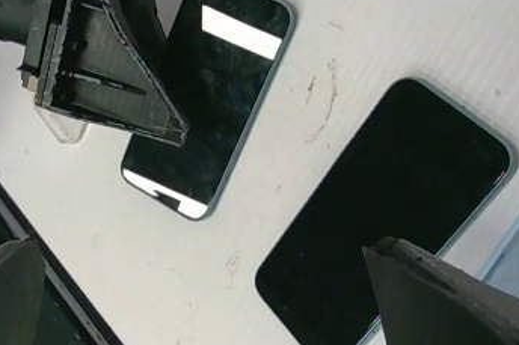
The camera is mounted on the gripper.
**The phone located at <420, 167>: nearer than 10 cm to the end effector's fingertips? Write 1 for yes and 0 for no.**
0

